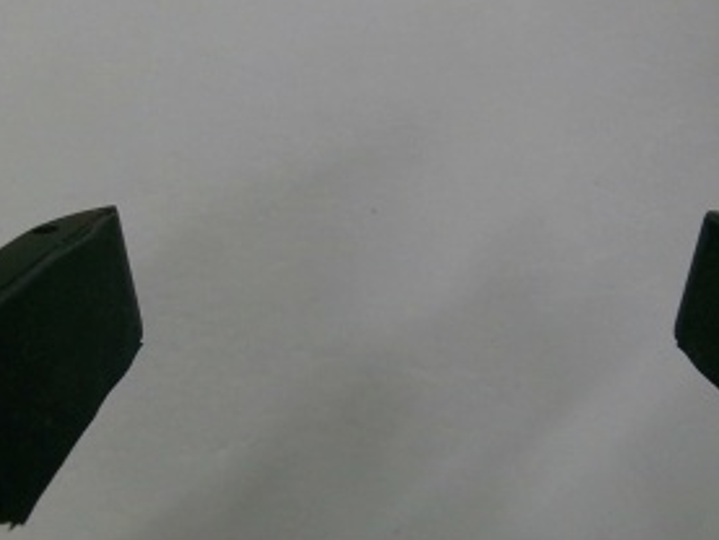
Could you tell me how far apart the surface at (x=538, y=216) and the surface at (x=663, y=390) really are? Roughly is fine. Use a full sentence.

The direct distance between the surface at (x=538, y=216) and the surface at (x=663, y=390) works out to 6 cm.

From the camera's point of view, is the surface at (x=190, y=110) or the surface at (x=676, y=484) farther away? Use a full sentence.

As for the surface at (x=676, y=484) and the surface at (x=190, y=110), the farther away is the surface at (x=190, y=110).

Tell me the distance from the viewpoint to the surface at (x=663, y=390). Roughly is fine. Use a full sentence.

The surface at (x=663, y=390) appears at a camera distance of 15 cm.

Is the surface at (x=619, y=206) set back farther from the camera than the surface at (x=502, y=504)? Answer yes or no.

Yes.

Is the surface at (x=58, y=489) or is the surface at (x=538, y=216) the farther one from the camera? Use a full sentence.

Of the surface at (x=58, y=489) and the surface at (x=538, y=216), the more remote from the camera is the surface at (x=538, y=216).

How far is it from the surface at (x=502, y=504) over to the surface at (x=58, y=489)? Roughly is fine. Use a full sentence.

The surface at (x=58, y=489) lies at a distance from the surface at (x=502, y=504) of about 11 cm.

